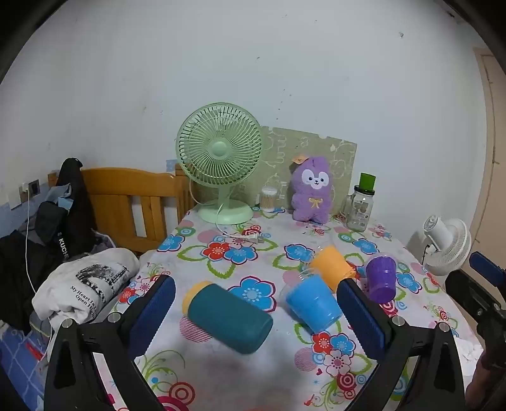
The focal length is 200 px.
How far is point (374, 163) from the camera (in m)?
0.628
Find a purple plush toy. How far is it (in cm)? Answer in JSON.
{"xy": [311, 179], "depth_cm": 58.7}
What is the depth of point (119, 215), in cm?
70.0
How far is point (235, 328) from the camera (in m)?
0.195
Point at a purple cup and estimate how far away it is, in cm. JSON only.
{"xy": [382, 267], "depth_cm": 29.8}
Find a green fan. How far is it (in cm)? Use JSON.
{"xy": [218, 142], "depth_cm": 41.4}
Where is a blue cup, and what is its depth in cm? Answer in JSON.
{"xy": [311, 300], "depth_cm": 23.8}
